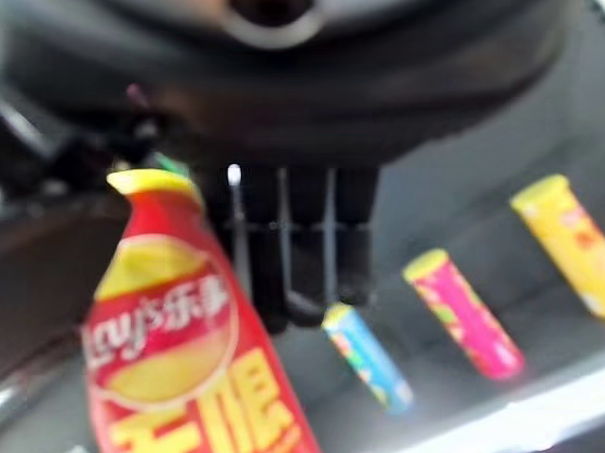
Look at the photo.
Question: Does point <391, 225> appear deeper in the image than point <306, 262>? True or false?
Answer: True.

Question: Can you tell if point <189, 257> is more than 5 cm away from the camera? True or false?
Answer: True.

Question: Between point <270, 66> and point <516, 146>, which is nearer the lens? Tell me briefly.
Answer: Point <270, 66> is nearer.

Question: Taking depth into account, what's the distance between point <225, 125> and point <516, 146>, in cm? Tell me briefly.
Answer: Straight line: 57.5 cm.

Question: how far is point <189, 257> from point <270, 66> in real life
Answer in cm. Tell me briefly.
Answer: Approximately 6.4 cm.

Question: depth from camera for point <442, 153>
Answer in cm. Tell me briefly.
Answer: 53.9 cm or so.

